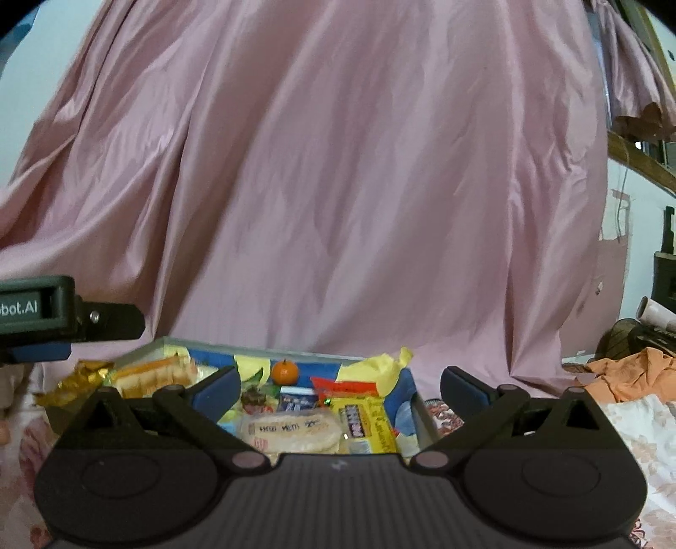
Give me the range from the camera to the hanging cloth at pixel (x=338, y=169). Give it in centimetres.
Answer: 42.7 cm.
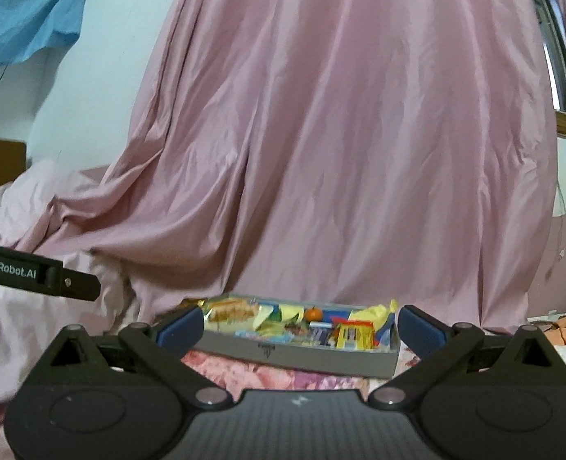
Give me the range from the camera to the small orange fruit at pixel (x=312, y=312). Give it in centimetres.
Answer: 56.2 cm.
